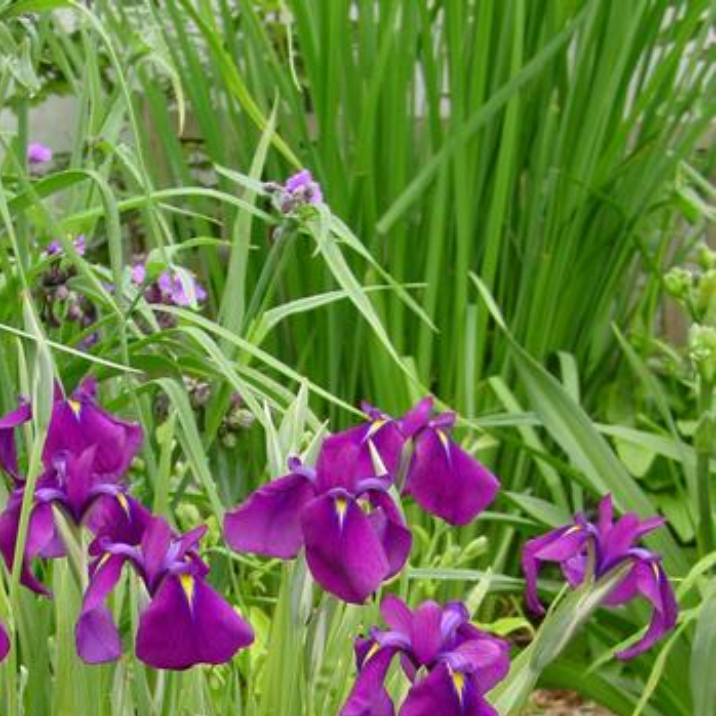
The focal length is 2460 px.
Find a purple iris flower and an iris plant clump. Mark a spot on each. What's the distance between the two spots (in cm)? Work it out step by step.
Purple iris flower: pixel (66, 476), depth ≈ 156.0 cm
Iris plant clump: pixel (177, 575), depth ≈ 150.1 cm
Difference across the image ≈ 9.6 cm
Depth difference = 156.0 − 150.1 = 5.9 cm
Total distance = √(difference across the image² + depth difference²) = √(9.6² + 5.9²) = 11.3 cm
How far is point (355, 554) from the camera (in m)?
1.508
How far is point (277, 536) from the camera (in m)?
1.563
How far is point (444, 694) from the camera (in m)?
1.466
